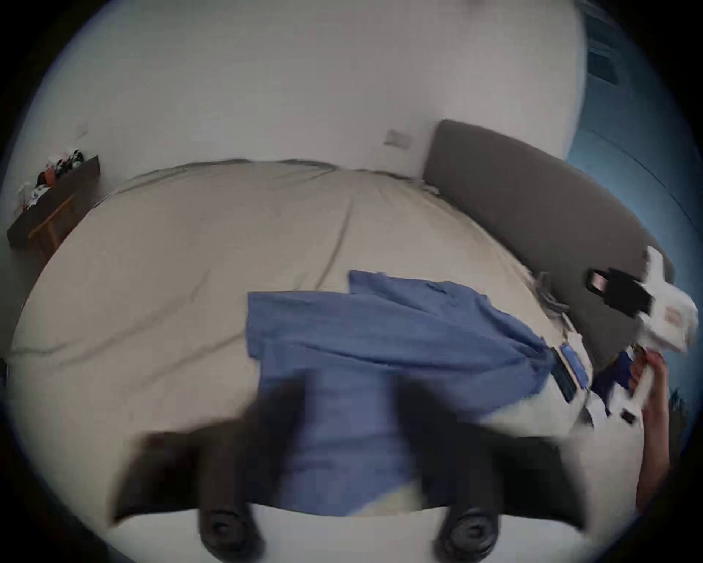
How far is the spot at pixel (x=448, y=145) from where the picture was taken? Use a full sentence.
From the viewpoint of this photo, the spot at pixel (x=448, y=145) is 39.6 in away.
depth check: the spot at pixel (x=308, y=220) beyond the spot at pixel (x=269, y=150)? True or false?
False
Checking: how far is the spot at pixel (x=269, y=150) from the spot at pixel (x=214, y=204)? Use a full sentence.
From the spot at pixel (x=269, y=150) to the spot at pixel (x=214, y=204) it is 25.7 in.
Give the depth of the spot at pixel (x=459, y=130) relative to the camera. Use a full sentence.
The picture puts the spot at pixel (x=459, y=130) at a depth of 35.2 in.
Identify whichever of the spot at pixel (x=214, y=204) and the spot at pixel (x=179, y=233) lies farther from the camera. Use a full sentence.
Between the spot at pixel (x=214, y=204) and the spot at pixel (x=179, y=233), the greater distance from the camera belongs to the spot at pixel (x=214, y=204).
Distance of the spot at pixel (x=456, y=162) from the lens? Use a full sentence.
The camera is separated from the spot at pixel (x=456, y=162) by 38.6 in.
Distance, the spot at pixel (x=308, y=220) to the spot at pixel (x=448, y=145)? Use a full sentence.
In the real scene, the spot at pixel (x=308, y=220) and the spot at pixel (x=448, y=145) are separated by 42.2 in, point to point.
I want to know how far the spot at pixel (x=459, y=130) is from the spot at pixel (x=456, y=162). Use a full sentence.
The spot at pixel (x=459, y=130) and the spot at pixel (x=456, y=162) sit about 8.2 in from each other.
